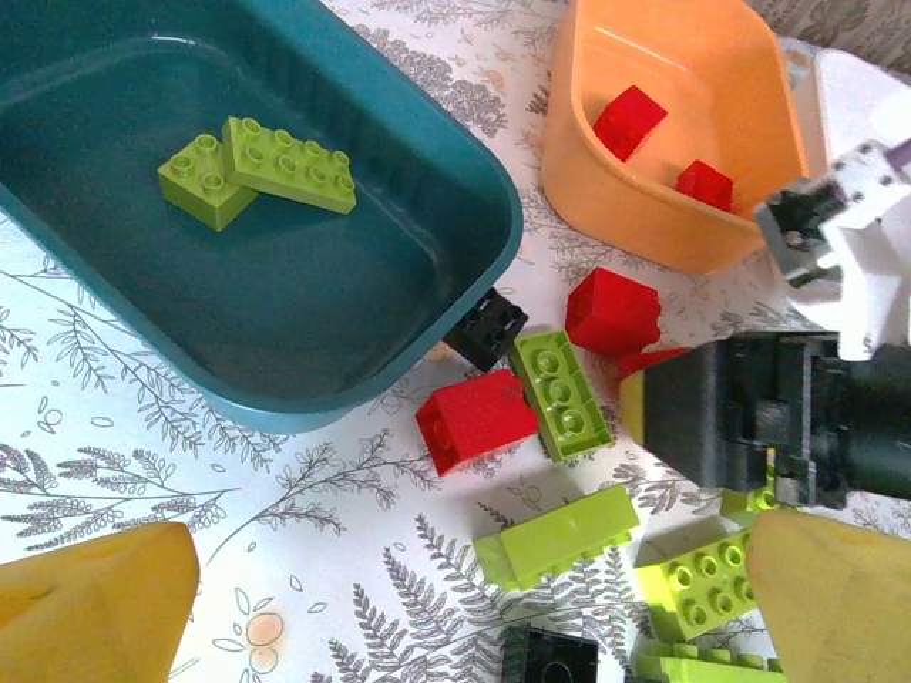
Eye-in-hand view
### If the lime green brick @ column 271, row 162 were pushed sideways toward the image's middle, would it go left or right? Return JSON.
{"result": "right"}

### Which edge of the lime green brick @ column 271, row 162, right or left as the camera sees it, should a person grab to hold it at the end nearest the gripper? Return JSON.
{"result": "right"}

